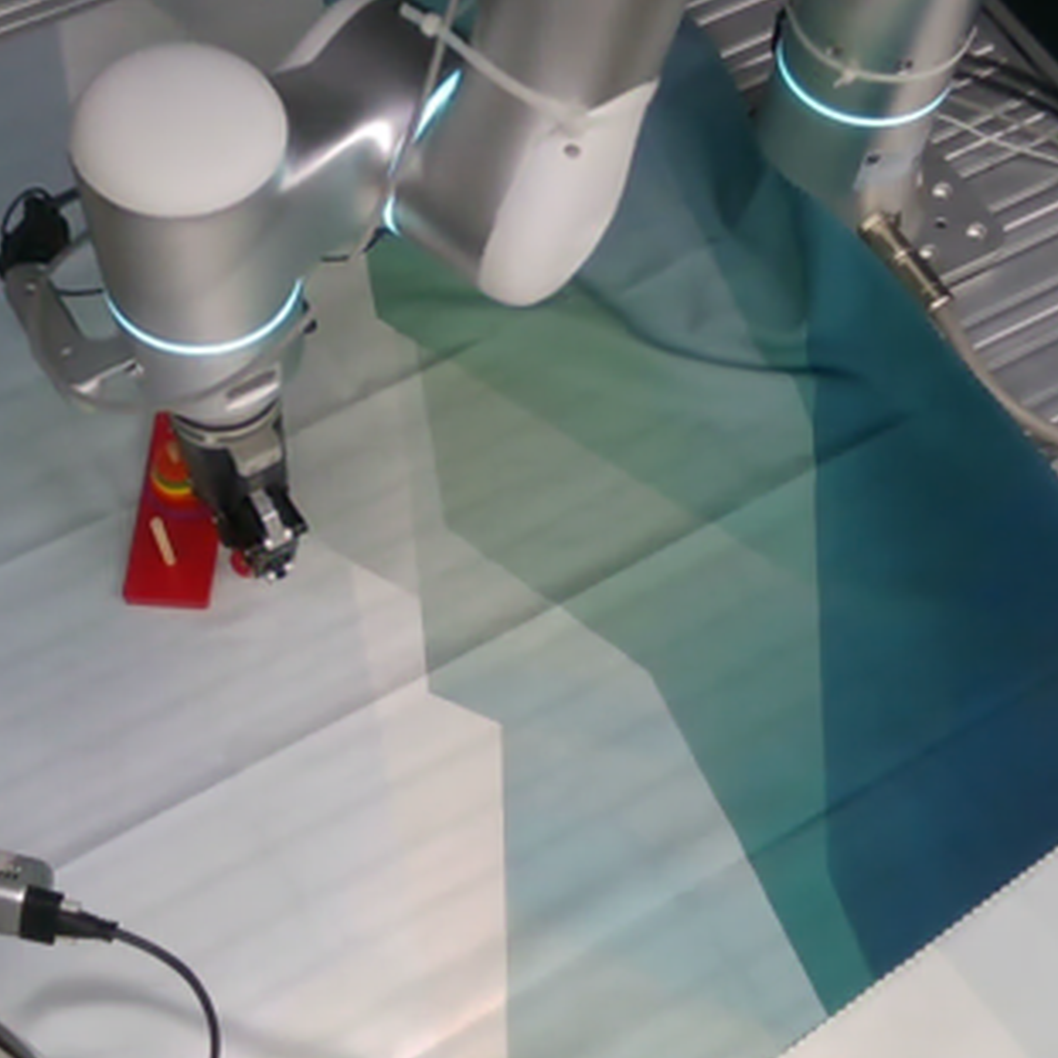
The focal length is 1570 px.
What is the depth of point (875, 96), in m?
1.065
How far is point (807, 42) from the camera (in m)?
1.059
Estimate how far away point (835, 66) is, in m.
1.054
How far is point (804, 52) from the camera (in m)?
1.068
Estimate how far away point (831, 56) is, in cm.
104.9
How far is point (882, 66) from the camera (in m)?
1.039
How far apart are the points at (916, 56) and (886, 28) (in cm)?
3.5
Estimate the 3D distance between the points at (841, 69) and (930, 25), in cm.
6.6
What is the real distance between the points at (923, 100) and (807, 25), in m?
0.101
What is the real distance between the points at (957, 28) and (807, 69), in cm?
10.1
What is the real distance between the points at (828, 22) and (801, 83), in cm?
6.3
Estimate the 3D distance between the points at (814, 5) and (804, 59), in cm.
4.5
